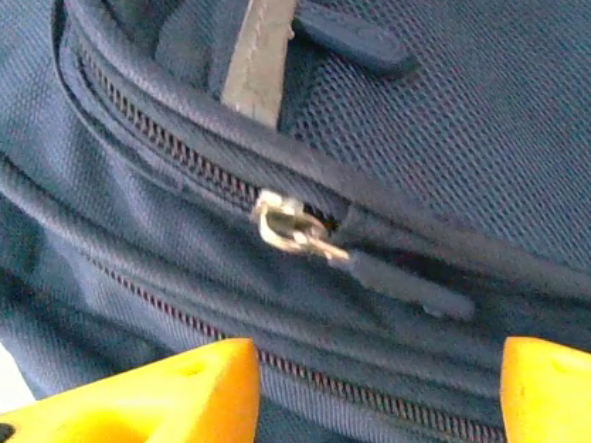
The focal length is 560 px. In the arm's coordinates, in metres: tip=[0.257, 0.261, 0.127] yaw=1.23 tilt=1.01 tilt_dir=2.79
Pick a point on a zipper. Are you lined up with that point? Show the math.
Zipper: pixel (471, 435)
Where the gripper would land, going straight down: (379, 389)
Gap right in the image ≈ 0.018 m
Gap up in the image ≈ -0.007 m
Image right, in the arm's axes = (cos(yaw), sin(yaw)) = (cos(1.23), sin(1.23)) = (0.334, 0.942)
Image up, in the arm's axes = (-sin(yaw), cos(yaw)) = (-0.942, 0.334)
Move = gap right · image right + gap up · image up = 0.018 · (0.334, 0.942) + (-0.007) · (-0.942, 0.334) = (0.013, 0.015) m
Goal = tip + move = (0.257, 0.261) + (0.013, 0.015) = (0.270, 0.276) m
Length of the move = √(0.013² + 0.015²) = 0.01985 m
Lined up (within 0.02 m)? 0.01985 < 0.02, so yes
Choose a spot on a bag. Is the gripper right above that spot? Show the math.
Bag: pixel (471, 154)
Where the gripper would land, going straight down: (379, 389)
Gap right in the image ≈ 0.018 m
Gap up in the image ≈ 0.044 m
Image right, in the arm's axes = (cos(yaw), sin(yaw)) = (cos(1.23), sin(1.23)) = (0.334, 0.942)
Image up, in the arm's axes = (-sin(yaw), cos(yaw)) = (-0.942, 0.334)
Move = gap right · image right + gap up · image up = 0.018 · (0.334, 0.942) + 0.044 · (-0.942, 0.334) = (-0.035, 0.032) m
Goal = tip + move = (0.257, 0.261) + (-0.035, 0.032) = (0.222, 0.293) m
Length of the move = √((-0.035)² + 0.032²) = 0.047 m
Lined up (within 0.02 m)? 0.047 ≥ 0.02, so no
